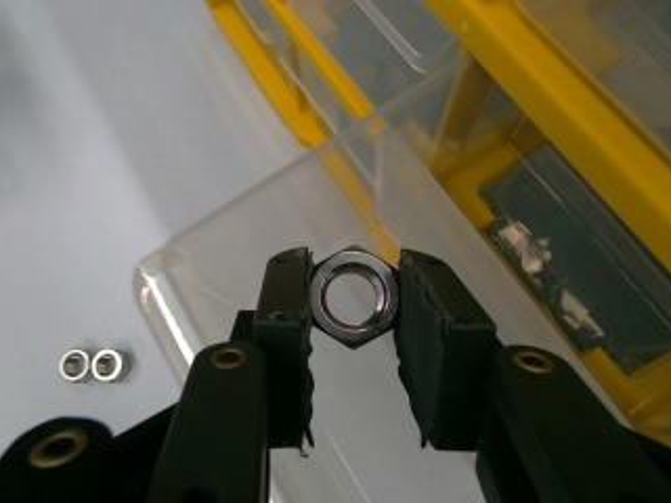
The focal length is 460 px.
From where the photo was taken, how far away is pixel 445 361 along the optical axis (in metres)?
0.074

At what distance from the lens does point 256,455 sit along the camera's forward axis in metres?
0.051

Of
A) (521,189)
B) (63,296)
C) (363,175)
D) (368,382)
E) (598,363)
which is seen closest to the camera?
(363,175)

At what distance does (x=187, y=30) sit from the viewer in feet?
1.243

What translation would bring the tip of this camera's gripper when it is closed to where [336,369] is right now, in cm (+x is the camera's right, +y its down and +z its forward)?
(-0.2, 6.9, 17.9)

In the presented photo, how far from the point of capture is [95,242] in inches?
12.79

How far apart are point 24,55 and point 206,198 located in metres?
0.227

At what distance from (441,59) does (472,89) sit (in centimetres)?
1.6

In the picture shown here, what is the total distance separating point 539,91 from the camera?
0.340 feet

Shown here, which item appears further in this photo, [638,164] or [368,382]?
[368,382]

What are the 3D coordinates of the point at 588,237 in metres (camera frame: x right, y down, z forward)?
(0.107, -0.006, 0.199)

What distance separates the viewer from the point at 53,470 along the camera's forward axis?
1.98 inches

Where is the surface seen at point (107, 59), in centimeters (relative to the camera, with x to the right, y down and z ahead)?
(-19.3, -16.3, 37.4)

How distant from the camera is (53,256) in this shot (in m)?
0.323

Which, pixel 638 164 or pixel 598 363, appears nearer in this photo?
pixel 638 164

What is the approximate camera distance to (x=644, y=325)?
189 millimetres

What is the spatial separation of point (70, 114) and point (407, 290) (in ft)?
1.220

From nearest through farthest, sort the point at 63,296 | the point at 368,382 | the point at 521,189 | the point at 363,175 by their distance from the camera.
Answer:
the point at 363,175 → the point at 521,189 → the point at 368,382 → the point at 63,296

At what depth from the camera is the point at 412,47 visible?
13.2 centimetres

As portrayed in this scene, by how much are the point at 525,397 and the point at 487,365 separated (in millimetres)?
13

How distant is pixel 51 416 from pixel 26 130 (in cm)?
22.9

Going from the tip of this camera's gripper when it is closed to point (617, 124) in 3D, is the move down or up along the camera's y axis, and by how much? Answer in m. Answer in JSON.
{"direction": "up", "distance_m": 0.033}

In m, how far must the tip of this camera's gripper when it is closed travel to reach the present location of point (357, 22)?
0.113

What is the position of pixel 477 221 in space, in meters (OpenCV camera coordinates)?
(0.061, -0.013, 0.202)

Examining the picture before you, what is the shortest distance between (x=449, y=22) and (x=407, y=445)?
0.238m

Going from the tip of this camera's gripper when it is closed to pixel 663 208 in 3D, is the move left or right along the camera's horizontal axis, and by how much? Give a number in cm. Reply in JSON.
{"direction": "right", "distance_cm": 6.3}

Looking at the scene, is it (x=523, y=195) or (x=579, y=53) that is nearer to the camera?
(x=579, y=53)
